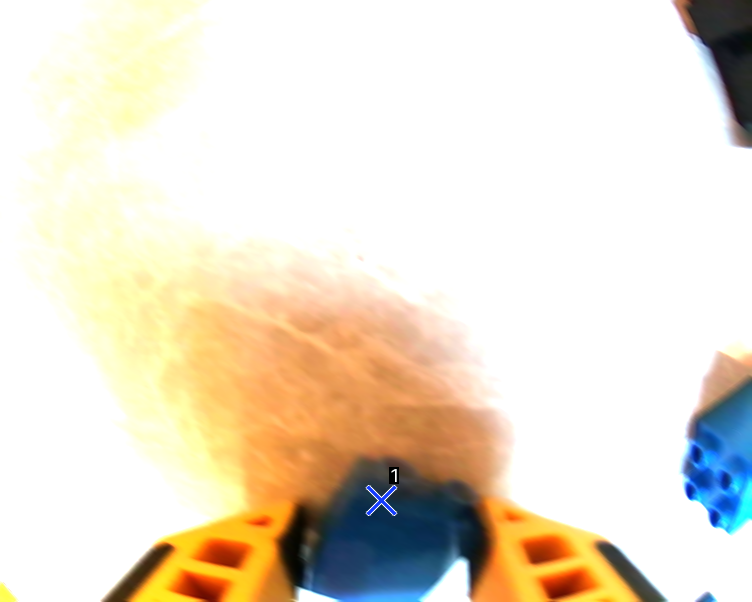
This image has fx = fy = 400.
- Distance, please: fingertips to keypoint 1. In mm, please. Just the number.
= 20
